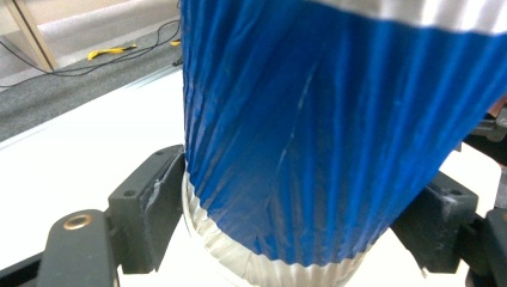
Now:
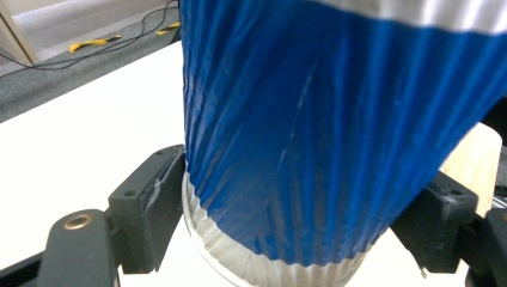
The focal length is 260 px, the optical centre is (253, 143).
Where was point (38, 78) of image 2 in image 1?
[57, 84]
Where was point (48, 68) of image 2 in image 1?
[67, 75]
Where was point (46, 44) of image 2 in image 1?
[66, 51]
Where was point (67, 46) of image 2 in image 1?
[86, 53]
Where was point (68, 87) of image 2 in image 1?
[85, 94]
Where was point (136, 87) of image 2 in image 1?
[157, 108]
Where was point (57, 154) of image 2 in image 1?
[85, 170]
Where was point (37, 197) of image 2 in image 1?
[67, 210]
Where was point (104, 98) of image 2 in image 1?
[127, 118]
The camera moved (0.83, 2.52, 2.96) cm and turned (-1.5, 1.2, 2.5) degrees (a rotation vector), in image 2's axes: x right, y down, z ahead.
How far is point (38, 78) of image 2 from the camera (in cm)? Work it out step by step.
Same point in image 1: (57, 84)
Lens distortion: small
Corrected for the turn = (57, 84) rotated by (1.5, -1.2, -2.5) degrees = (45, 85)
Parallax in x = 45 - 38 = 7 px, too small to triangulate
Estimated depth: about 128.2 cm
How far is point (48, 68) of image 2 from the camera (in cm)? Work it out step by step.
Same point in image 1: (67, 75)
Lens distortion: small
Corrected for the turn = (67, 75) rotated by (1.5, -1.2, -2.5) degrees = (54, 75)
Parallax in y = 75 - 68 = 7 px, too small to triangulate
Estimated depth: about 133.2 cm
